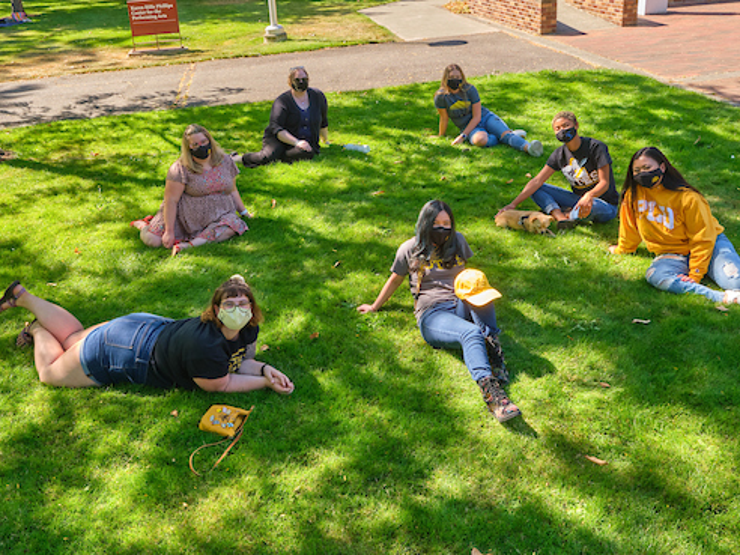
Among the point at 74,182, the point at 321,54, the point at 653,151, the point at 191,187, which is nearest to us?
the point at 653,151

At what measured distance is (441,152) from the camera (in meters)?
9.94

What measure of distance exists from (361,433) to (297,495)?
2.26 ft

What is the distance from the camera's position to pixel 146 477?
437cm

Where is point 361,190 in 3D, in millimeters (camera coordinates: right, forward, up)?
(-113, 8899, 1223)

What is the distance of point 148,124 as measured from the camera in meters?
12.1

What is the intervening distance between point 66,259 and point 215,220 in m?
1.72

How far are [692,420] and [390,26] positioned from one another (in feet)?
60.2

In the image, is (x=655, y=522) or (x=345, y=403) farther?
(x=345, y=403)

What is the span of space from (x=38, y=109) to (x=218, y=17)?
1272cm

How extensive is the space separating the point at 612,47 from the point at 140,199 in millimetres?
12556

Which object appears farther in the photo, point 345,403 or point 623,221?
point 623,221

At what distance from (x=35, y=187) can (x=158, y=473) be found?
22.1 ft

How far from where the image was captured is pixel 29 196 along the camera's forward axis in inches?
363

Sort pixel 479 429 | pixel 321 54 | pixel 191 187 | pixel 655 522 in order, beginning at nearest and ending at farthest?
pixel 655 522 < pixel 479 429 < pixel 191 187 < pixel 321 54

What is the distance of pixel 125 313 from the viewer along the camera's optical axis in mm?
6330

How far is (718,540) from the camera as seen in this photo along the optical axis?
366 centimetres

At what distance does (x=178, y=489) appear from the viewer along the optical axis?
4.26 m

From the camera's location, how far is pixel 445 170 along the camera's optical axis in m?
9.31

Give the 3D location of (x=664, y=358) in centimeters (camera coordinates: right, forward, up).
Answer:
(244, 519, -67)

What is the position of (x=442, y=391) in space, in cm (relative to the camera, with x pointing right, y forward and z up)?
(58, 504, -91)

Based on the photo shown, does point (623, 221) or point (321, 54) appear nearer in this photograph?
point (623, 221)

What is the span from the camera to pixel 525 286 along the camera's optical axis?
6.44 metres
